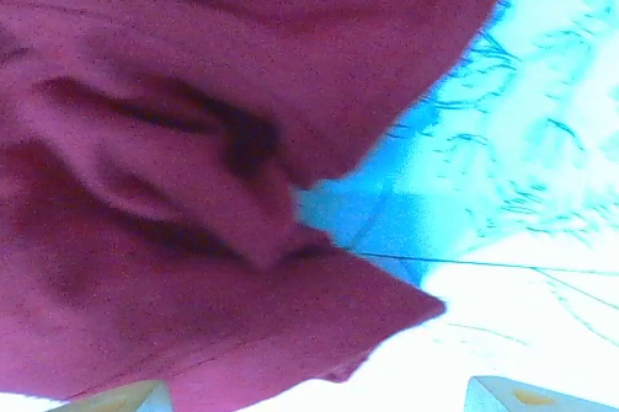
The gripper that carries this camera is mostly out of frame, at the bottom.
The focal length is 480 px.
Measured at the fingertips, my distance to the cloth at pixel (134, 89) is 79mm.
